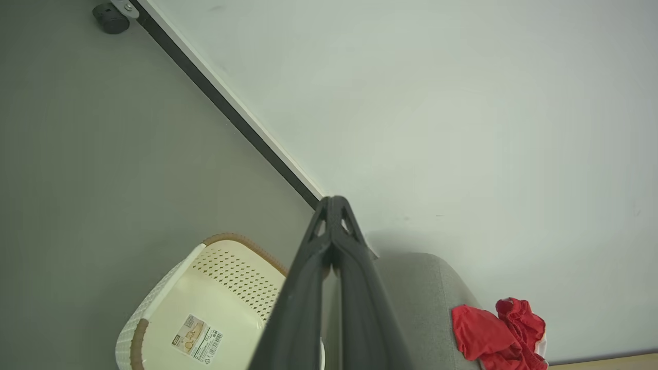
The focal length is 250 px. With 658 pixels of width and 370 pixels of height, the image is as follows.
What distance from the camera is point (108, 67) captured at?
463mm

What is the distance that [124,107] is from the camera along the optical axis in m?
0.464

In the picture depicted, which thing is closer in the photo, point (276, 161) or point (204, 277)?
point (204, 277)

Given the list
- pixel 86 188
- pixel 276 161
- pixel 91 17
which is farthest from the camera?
pixel 276 161

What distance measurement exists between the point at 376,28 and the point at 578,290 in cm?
112.7

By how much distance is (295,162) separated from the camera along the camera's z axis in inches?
28.91

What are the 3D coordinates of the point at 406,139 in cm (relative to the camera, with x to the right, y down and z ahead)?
(19.5, -15.0, 63.9)

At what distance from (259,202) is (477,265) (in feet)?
2.588

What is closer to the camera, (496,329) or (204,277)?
(204,277)

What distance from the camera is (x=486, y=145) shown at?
61.5 centimetres

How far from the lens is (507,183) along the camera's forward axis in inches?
26.26

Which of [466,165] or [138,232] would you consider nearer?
[138,232]

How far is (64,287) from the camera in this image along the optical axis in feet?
1.039

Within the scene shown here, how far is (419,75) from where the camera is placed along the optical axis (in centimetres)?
54.5

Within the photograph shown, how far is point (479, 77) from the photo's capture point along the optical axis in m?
0.528

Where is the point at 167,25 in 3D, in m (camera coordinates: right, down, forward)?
(-0.378, -0.395, 0.542)

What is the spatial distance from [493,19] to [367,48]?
246 millimetres

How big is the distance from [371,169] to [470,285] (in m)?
0.650

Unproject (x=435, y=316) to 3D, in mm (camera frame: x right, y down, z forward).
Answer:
(247, 286, 581)

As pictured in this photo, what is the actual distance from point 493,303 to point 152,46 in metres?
1.417

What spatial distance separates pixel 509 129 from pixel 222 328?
0.776 meters

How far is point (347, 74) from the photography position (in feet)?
1.858

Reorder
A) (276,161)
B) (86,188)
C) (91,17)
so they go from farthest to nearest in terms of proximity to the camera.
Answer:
(276,161) > (91,17) > (86,188)
